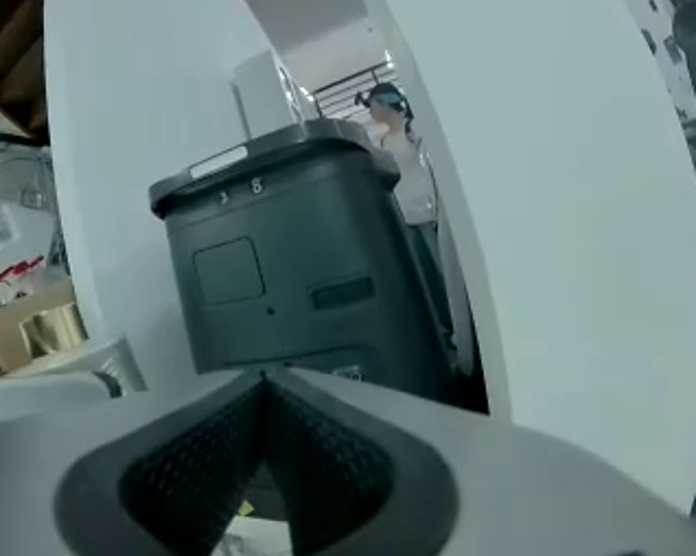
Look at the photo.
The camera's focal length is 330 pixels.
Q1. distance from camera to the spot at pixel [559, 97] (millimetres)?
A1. 229 mm

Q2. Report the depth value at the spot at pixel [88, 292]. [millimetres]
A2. 647 mm

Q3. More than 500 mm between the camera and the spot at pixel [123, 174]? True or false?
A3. true

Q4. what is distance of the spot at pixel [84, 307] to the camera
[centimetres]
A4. 65.9 cm

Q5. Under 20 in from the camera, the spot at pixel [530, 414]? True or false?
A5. true

